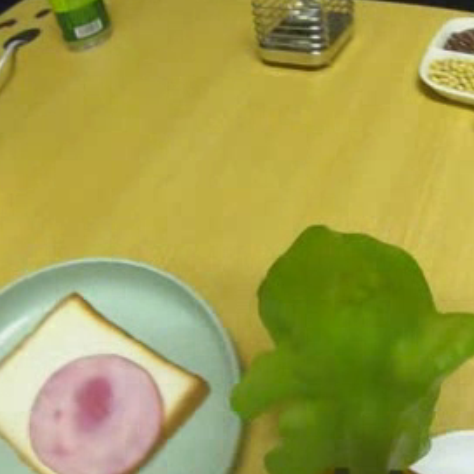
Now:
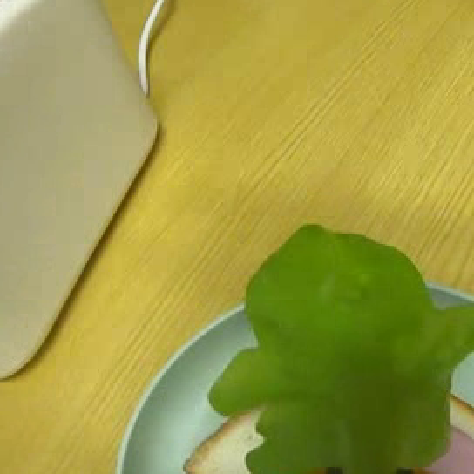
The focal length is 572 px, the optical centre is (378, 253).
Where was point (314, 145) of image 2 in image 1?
[87, 175]
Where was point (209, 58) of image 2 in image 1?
[29, 113]
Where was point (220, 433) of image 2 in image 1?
out of view
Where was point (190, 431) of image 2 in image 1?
out of view
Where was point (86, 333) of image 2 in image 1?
out of view
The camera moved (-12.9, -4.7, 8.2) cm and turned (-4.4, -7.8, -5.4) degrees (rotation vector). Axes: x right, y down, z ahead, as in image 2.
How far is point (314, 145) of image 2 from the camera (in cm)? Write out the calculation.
In image 1: (87, 175)
Lens distortion: too large to triangulate
Depth by eye ≈ 36.5 cm
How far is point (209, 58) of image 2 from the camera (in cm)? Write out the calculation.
In image 1: (29, 113)
Lens distortion: too large to triangulate
Depth by eye ≈ 44.0 cm
